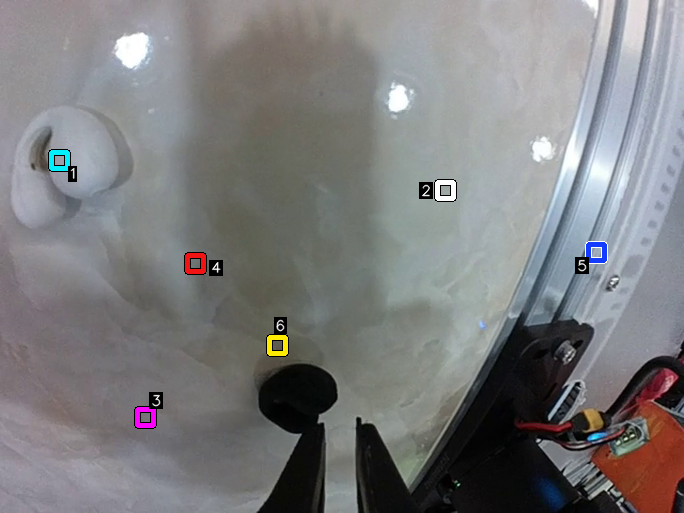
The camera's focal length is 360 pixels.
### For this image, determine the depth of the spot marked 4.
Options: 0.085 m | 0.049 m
0.085 m

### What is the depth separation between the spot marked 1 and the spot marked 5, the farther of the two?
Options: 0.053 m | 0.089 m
0.089 m

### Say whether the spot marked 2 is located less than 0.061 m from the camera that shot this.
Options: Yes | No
No

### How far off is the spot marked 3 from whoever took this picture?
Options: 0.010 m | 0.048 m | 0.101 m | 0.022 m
0.101 m

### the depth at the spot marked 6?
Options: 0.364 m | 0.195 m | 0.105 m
0.105 m

